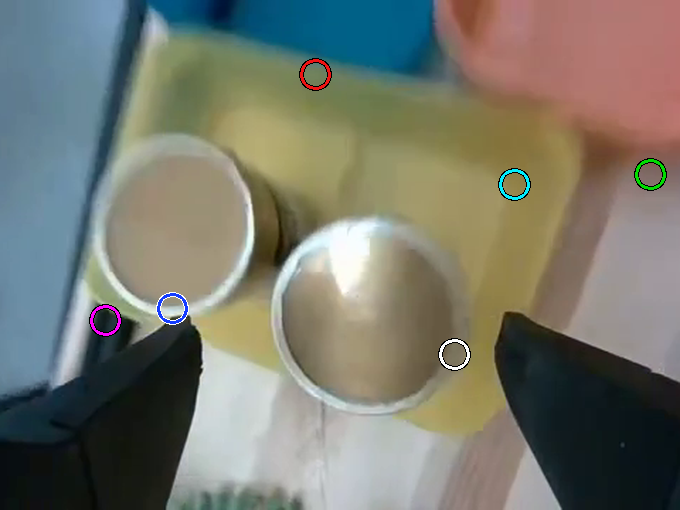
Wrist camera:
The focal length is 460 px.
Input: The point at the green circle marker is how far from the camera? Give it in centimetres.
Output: 24.2cm.
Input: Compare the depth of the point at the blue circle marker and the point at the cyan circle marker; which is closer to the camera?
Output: The point at the blue circle marker.
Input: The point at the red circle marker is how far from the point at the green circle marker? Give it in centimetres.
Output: 17.6cm.
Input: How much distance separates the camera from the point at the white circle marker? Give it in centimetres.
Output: 14.8cm.
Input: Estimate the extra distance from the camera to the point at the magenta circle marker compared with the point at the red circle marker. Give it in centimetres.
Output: 7.0cm.
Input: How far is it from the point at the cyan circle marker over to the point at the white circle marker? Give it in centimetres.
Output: 13.5cm.
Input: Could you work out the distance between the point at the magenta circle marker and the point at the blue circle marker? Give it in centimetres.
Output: 15.2cm.
